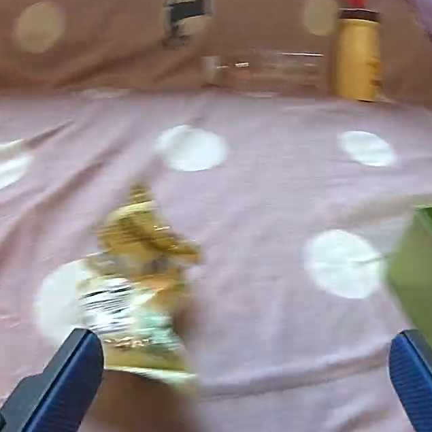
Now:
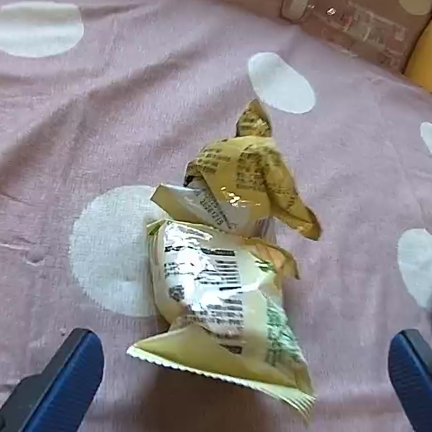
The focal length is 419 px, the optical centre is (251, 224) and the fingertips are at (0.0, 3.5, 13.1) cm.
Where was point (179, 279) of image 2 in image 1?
[93, 312]
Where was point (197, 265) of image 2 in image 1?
[103, 301]
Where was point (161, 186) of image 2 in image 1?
[86, 256]
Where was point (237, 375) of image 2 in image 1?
[130, 365]
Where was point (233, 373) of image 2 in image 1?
[129, 365]
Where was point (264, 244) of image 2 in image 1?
[159, 277]
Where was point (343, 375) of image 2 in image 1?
[249, 363]
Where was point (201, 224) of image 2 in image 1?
[113, 274]
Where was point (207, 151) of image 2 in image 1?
[104, 224]
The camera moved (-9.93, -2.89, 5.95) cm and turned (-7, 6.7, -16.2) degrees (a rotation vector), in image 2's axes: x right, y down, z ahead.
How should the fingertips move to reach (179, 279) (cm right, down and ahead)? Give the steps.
In image 1: (93, 312)
Lens distortion: too large to triangulate
Estimated depth ≈ 16.0 cm
Right of the camera = (x − centre x) × depth / focal length = (179 − 251) × 16.0 / 419 = -2.7 cm
Down from the camera = (y − centre y) × depth / focal length = (279 − 224) × 16.0 / 419 = 2.1 cm
Offset = (right, down, depth) − fingertips = (-2.7, 2.1, 16.0) − (0.0, 3.5, 13.1) = (-2.7, -1.4, 2.9) cm
Would the fingertips close on that exact spot? no
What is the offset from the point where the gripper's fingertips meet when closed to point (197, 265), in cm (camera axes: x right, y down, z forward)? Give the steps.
In image 1: (103, 301)
Lens distortion: too large to triangulate
Estimated depth ≈ 16.7 cm
Right of the camera = (x − centre x) × depth / focal length = (197 − 251) × 16.7 / 419 = -2.2 cm
Down from the camera = (y − centre y) × depth / focal length = (265 − 224) × 16.7 / 419 = 1.6 cm
Offset = (right, down, depth) − fingertips = (-2.2, 1.6, 16.7) − (0.0, 3.5, 13.1) = (-2.2, -1.9, 3.6) cm
Would the fingertips close on that exact spot? no
